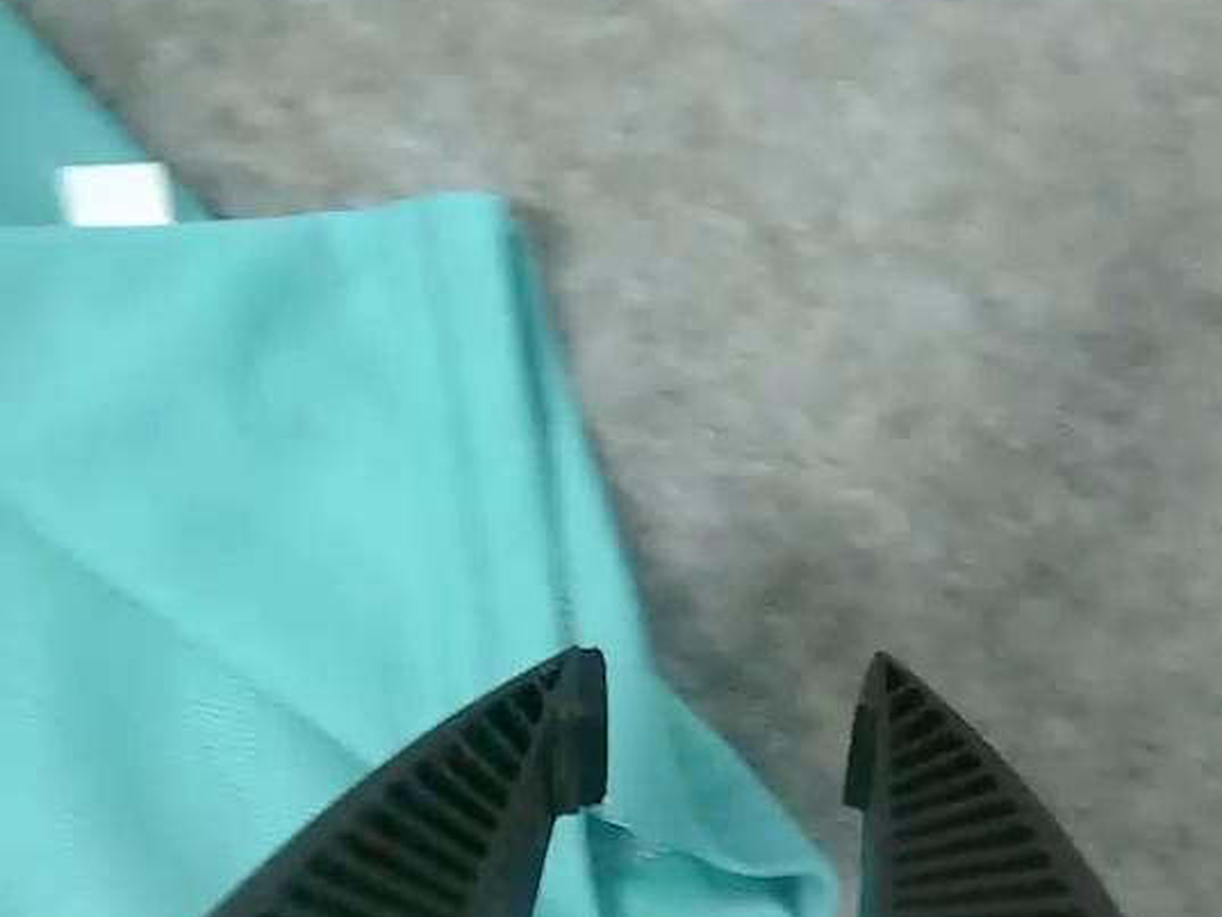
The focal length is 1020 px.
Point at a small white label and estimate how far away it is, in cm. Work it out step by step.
Position in the image: (112, 194)
Edges: (61, 198), (172, 193)
Size in pixels = √((172 − 61)² + (198 − 193)²) = 111 px
Actual size ≈ 1.7 cm
Distance from the camera = focal length × actual size ÷ size in pixels = 1020 × 1.7 ÷ 111 = 15.6 cm
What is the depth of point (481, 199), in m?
0.17
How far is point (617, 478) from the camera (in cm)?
18.1
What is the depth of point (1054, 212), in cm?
19.6
